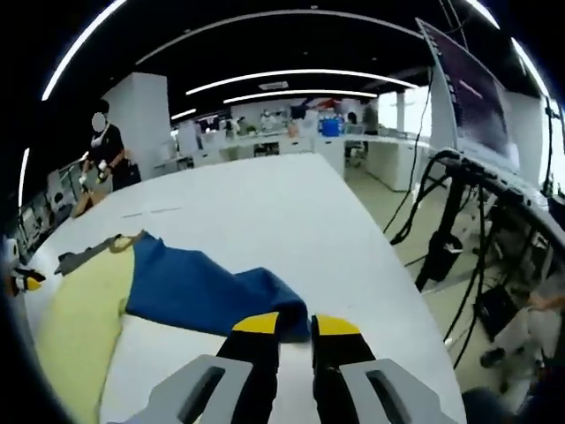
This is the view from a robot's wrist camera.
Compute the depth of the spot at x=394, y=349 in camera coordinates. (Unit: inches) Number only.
5.0

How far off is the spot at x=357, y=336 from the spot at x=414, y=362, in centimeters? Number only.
11.3

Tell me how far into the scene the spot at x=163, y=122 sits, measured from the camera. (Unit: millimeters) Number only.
2401

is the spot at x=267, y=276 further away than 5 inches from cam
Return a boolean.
True

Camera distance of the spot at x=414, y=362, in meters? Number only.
0.109

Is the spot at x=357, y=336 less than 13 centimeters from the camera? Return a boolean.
True

